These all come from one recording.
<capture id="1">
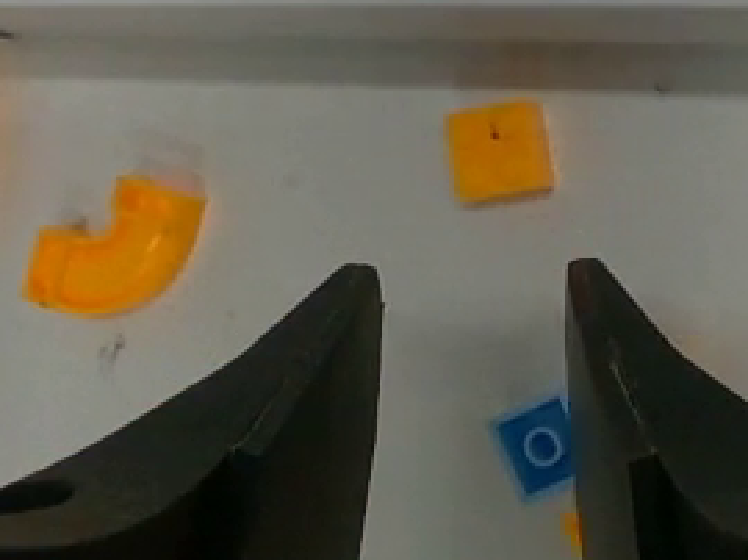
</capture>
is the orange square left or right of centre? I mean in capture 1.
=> Right
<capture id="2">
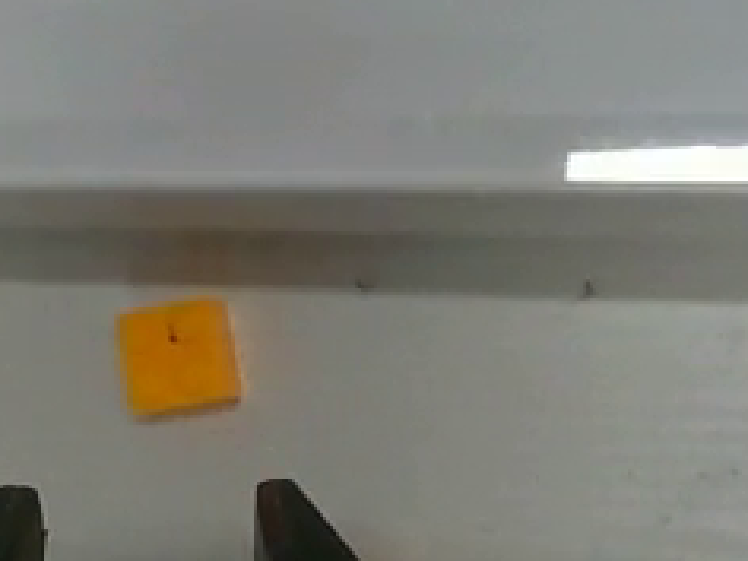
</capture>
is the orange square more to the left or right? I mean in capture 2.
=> Left
